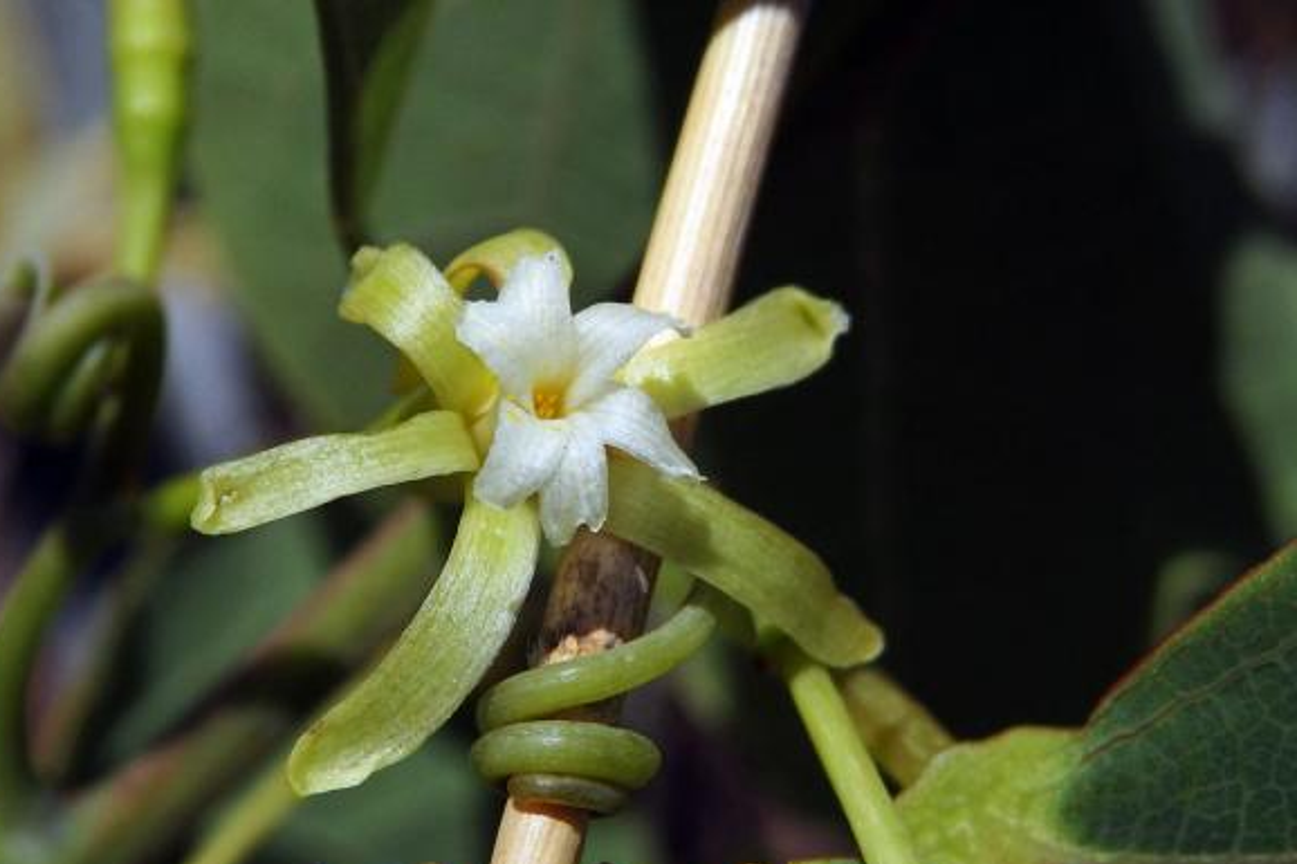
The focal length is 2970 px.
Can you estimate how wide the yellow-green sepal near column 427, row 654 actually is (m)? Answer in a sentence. Edge to edge, the yellow-green sepal near column 427, row 654 spans 0.005 m.
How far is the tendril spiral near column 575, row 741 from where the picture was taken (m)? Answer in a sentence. The camera sees the tendril spiral near column 575, row 741 at a depth of 0.164 m.
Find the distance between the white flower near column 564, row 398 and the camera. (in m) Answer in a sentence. From the lens, the white flower near column 564, row 398 is about 0.169 m away.
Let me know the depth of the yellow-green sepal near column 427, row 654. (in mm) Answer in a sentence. The depth of the yellow-green sepal near column 427, row 654 is 163 mm.
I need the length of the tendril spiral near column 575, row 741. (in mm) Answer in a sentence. The overall length of the tendril spiral near column 575, row 741 works out to 16 mm.
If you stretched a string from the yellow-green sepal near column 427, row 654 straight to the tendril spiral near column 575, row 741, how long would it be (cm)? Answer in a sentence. The tendril spiral near column 575, row 741 lies at a distance from the yellow-green sepal near column 427, row 654 of about 1.0 cm.
